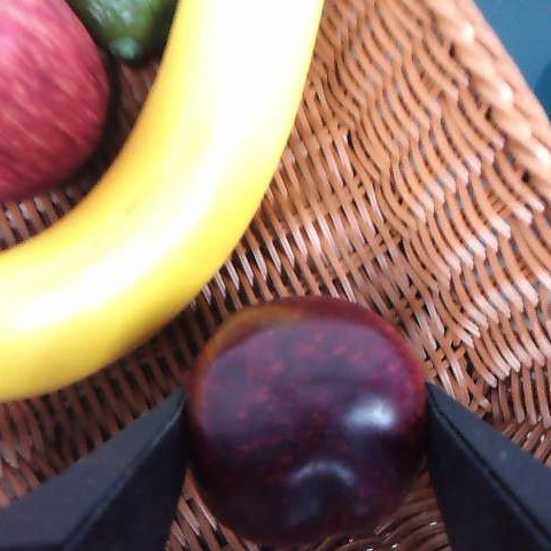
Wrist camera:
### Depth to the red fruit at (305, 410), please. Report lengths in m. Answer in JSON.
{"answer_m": 0.103}

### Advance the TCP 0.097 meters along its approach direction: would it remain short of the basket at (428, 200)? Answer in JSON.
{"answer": false}

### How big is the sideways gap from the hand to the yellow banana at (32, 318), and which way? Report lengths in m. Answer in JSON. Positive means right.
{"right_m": -0.066}

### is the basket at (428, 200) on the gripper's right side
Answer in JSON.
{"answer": true}

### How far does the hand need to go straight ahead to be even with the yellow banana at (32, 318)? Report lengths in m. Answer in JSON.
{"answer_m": 0.007}

